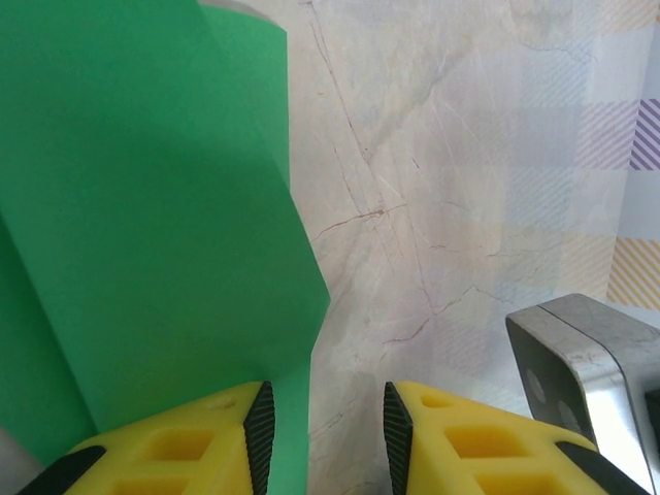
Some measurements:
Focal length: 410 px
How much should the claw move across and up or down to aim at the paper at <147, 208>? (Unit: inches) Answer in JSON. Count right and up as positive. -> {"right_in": -1.2, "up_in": 1.9}
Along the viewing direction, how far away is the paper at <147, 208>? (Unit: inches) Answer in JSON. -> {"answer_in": 2.8}
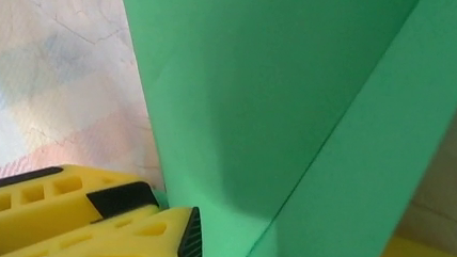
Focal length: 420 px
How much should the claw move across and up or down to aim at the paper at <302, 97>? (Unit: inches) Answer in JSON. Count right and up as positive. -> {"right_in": 0.4, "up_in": 1.4}
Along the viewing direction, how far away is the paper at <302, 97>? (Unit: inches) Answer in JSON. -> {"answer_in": 2.9}
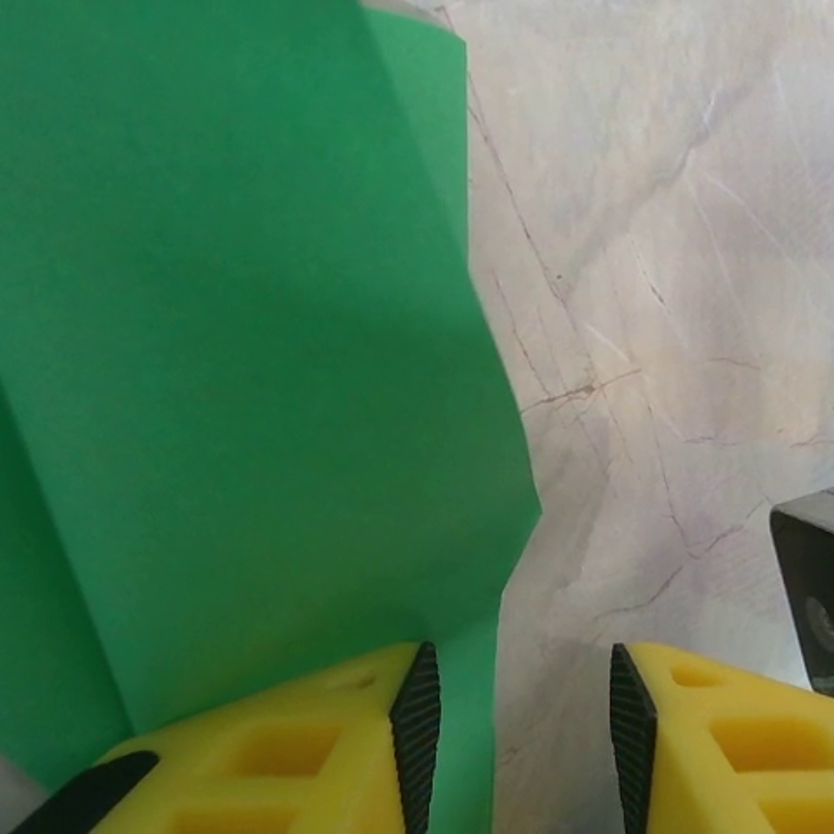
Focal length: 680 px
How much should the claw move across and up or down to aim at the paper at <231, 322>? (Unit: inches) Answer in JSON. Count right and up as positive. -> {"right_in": -1.1, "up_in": 2.0}
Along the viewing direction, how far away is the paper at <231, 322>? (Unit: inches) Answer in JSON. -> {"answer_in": 2.7}
